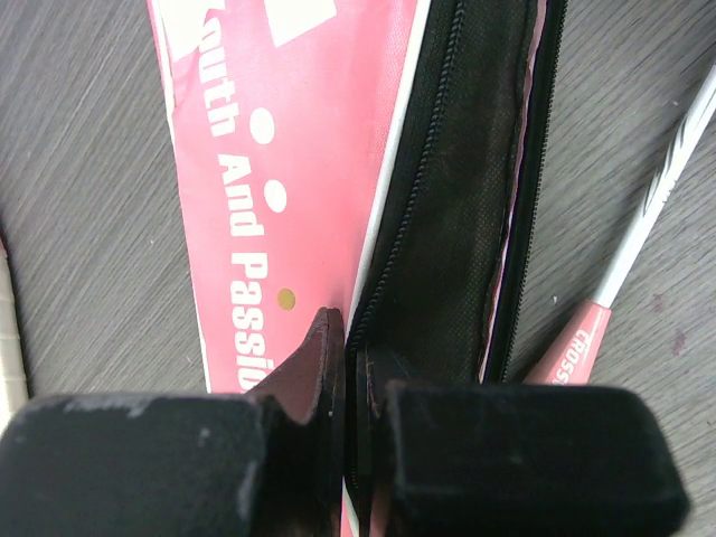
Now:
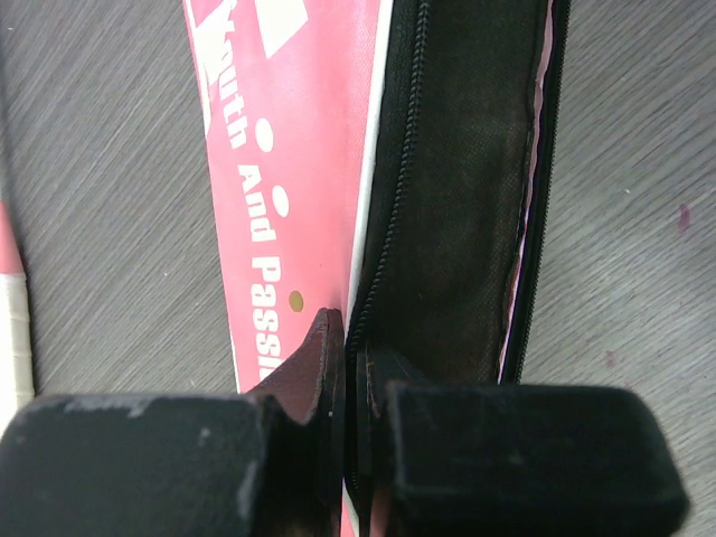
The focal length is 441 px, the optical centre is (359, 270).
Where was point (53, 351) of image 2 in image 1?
[41, 334]
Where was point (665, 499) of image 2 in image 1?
on the gripper
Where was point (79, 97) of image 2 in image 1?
[45, 52]
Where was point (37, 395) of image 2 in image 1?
[31, 384]
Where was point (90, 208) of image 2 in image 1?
[66, 176]
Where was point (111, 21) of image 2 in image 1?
out of view
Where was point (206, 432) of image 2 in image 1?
on the gripper
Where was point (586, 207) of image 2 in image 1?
[624, 126]
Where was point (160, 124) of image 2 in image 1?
[134, 75]
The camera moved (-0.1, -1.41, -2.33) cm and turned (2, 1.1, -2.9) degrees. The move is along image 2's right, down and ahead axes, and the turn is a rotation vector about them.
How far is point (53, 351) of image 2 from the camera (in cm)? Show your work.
Match in image 1: (41, 334)
Lens distortion: small
Corrected for the turn = (41, 334) rotated by (-2, -1.1, 2.9) degrees = (23, 334)
Disparity in x = 23 - 53 = -30 px
Pixels from centre = 23 - 359 = -336 px
Depth = (focal length · move right - pixels from centre · move ahead) / disparity = (441 · (-0.1) - (-336) · (-2.33)) / (-30) = (-44.1 - 782.88) / (-30) = -826.98 / (-30) = 27.6 cm
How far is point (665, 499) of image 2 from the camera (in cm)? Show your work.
Match in image 1: it moves with the camera, so can't triangulate
Depth by eye ≈ 3.0 cm
